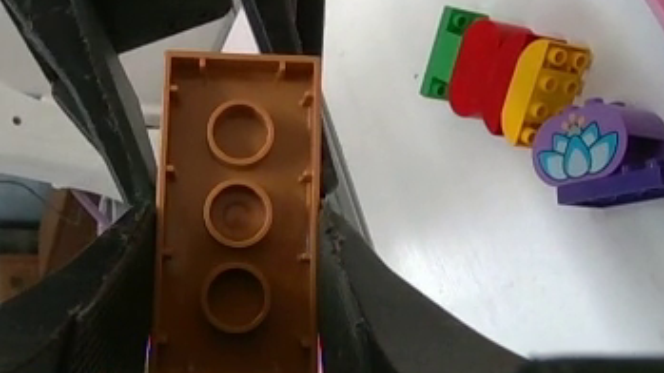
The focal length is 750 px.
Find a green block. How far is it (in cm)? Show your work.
Position in the image: (453, 23)
Edge pixels: (425, 97), (465, 12)
Size in pixels = √((465 - 425)² + (97 - 12)²) = 94 px
Real size ≈ 6.2 cm
Depth = focal length · real size / size in pixels = 750 · 6.2 / 94 = 49.5 cm
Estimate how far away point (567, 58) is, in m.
0.421
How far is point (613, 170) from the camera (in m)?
0.363
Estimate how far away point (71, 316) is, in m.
0.087
